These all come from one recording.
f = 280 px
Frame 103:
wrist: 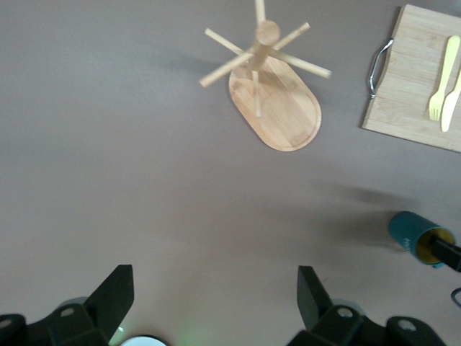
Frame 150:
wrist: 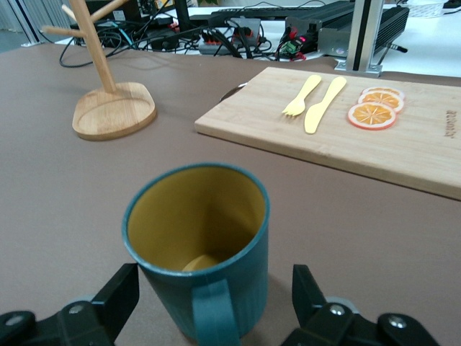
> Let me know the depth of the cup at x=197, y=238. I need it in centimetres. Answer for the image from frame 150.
22.3cm
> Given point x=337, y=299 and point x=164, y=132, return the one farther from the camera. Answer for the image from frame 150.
point x=164, y=132
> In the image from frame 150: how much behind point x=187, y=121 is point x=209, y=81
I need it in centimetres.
12.3cm
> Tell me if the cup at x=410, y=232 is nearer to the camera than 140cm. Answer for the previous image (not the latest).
yes
